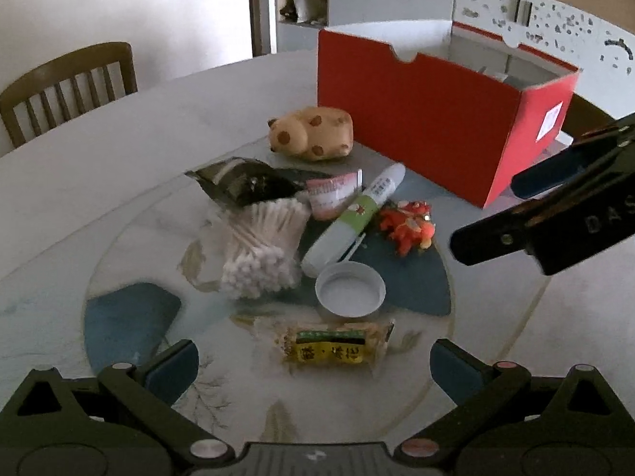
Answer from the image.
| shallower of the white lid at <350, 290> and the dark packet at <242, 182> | white lid |
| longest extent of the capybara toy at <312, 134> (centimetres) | 7.5 |
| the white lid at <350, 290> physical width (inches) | 1.6 |
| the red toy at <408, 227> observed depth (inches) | 9.4 |
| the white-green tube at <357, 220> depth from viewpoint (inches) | 9.5 |
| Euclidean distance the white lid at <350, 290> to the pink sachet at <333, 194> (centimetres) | 7.6 |
